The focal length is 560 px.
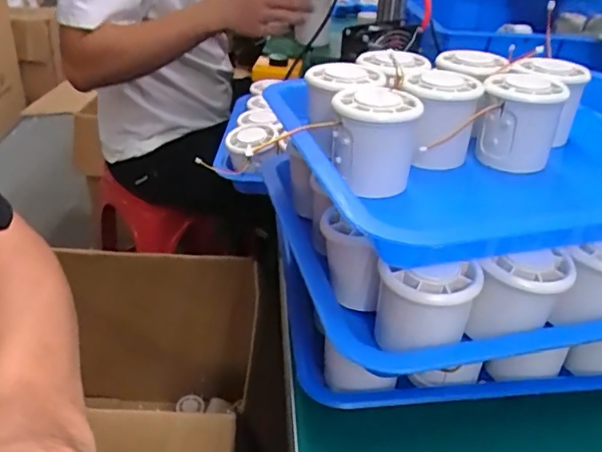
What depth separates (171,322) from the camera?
1227mm

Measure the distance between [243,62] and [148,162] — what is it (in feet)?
2.584

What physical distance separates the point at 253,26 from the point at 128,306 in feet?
2.300

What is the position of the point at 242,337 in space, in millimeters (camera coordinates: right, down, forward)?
(-121, 233, 1170)

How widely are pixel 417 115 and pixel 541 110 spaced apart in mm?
98

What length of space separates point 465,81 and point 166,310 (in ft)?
3.131

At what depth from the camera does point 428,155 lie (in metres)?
0.390

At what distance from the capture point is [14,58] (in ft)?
7.558

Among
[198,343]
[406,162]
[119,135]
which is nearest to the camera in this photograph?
[406,162]

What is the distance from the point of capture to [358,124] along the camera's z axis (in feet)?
1.110

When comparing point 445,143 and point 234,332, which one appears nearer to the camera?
point 445,143

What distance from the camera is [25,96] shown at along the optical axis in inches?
92.82

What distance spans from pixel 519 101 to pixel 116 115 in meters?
0.844

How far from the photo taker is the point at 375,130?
0.347 meters

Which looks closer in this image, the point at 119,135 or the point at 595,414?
the point at 595,414

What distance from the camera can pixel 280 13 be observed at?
86.6 centimetres

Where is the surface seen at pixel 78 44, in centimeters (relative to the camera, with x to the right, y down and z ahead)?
(-33.5, -27.2, 85.1)

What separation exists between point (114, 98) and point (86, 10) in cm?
23.5

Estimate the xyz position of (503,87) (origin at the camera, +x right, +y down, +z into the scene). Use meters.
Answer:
(0.143, -0.098, 0.402)

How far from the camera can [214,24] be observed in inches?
36.34

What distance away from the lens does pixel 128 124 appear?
1.054 m

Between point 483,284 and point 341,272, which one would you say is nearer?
point 483,284

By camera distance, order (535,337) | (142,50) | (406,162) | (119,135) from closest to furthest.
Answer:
1. (535,337)
2. (406,162)
3. (142,50)
4. (119,135)
